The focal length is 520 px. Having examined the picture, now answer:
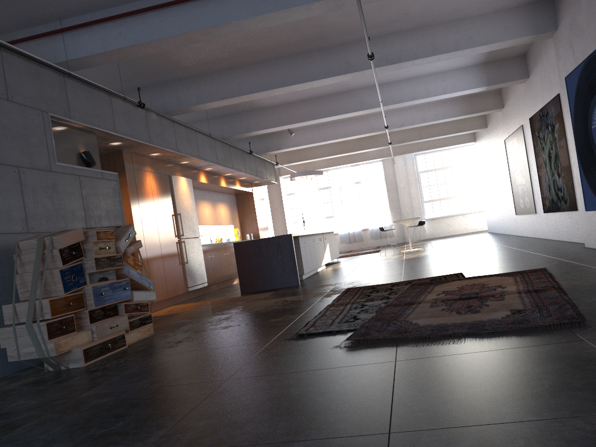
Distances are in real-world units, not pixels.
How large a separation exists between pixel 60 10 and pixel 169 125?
10.2 ft

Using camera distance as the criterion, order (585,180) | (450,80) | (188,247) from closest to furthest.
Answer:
1. (585,180)
2. (188,247)
3. (450,80)

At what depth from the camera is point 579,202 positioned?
833 cm

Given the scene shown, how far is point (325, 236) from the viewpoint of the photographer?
46.1ft

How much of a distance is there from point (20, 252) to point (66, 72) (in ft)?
8.36

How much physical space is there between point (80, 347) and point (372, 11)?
19.5 feet

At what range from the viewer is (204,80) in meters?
9.11

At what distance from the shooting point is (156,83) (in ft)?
30.1

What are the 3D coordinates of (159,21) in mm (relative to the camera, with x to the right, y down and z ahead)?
(-1919, -2555, 6166)

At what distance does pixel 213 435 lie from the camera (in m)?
2.37

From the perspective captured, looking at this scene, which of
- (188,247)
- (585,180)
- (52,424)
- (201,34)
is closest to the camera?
(52,424)

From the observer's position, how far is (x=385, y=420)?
2.23m

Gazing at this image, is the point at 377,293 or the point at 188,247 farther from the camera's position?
the point at 188,247

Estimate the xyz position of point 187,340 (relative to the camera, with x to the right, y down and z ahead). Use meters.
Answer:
(-1.34, 1.07, 5.22)

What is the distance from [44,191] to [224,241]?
351 inches

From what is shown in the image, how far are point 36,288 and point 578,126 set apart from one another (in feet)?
24.6

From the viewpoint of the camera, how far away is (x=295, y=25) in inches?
300

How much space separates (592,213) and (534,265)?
1.63 meters

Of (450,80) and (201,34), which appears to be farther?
(450,80)

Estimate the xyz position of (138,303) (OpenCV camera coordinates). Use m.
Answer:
(-2.05, 0.78, 5.83)

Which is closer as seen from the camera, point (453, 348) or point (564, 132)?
point (453, 348)

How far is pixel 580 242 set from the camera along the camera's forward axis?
9265mm

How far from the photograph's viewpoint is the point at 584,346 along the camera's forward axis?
9.45 ft
